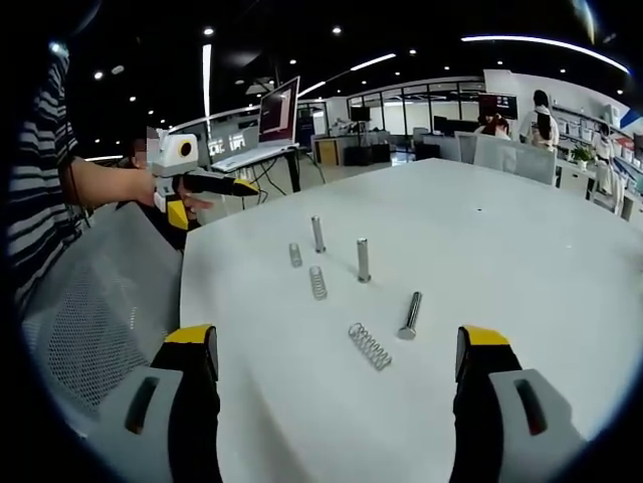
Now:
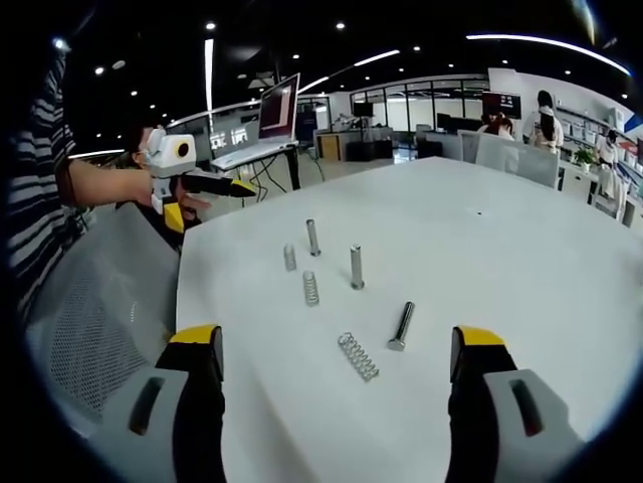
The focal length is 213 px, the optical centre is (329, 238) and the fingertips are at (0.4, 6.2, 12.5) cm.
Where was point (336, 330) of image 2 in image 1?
[345, 322]
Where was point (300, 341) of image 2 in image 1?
[309, 334]
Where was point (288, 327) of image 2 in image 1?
[296, 321]
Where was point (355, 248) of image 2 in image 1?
[361, 240]
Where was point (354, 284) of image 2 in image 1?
[360, 277]
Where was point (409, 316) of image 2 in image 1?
[418, 306]
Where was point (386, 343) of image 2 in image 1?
[397, 332]
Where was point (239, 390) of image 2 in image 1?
[235, 390]
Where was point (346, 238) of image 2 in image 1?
[350, 235]
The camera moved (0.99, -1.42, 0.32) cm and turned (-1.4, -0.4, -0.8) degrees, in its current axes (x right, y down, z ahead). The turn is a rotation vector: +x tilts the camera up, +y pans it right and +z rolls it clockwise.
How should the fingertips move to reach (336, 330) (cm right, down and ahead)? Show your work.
In image 1: (345, 322)
Lens distortion: too large to triangulate
Estimated depth ≈ 21.0 cm
Right of the camera ≈ 0.7 cm
Down from the camera ≈ 9.7 cm
Offset = (right, down, depth) − fingertips = (0.7, 9.7, 21.0) − (0.4, 6.2, 12.5) = (0.3, 3.5, 8.5) cm
If I closed now, would that point be between the fingertips? no
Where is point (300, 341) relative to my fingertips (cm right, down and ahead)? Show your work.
In image 1: (309, 334)
Lens distortion: too large to triangulate
Estimated depth ≈ 20.2 cm
Right of the camera ≈ -3.0 cm
Down from the camera ≈ 10.7 cm
Offset = (right, down, depth) − fingertips = (-3.0, 10.7, 20.2) − (0.4, 6.2, 12.5) = (-3.4, 4.5, 7.7) cm
If I closed now, would that point be between the fingertips? no
